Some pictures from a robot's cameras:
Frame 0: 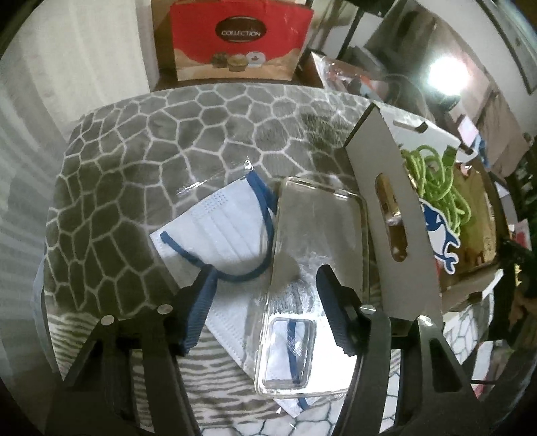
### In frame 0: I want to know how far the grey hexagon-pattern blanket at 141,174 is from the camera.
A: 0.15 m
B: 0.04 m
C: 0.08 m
A: 0.15 m

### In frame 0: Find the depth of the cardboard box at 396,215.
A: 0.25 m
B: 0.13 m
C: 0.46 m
B: 0.13 m

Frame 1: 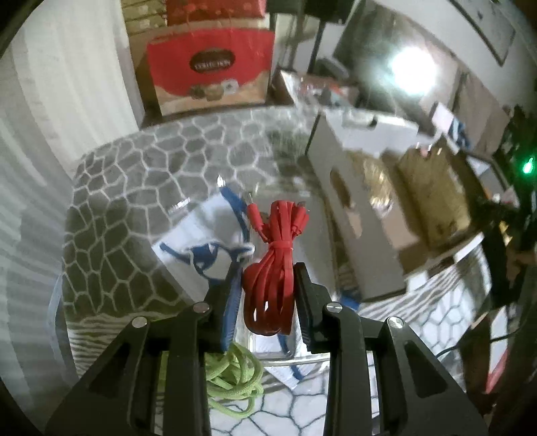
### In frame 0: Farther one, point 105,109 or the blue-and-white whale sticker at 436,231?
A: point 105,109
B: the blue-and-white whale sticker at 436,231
A: point 105,109

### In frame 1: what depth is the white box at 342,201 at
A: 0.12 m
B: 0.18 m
B: 0.18 m

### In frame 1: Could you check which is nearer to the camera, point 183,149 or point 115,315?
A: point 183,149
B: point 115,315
B: point 115,315

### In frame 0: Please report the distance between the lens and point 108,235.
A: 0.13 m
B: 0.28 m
A: 0.13 m

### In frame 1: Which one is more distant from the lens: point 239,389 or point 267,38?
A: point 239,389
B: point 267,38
B: point 267,38

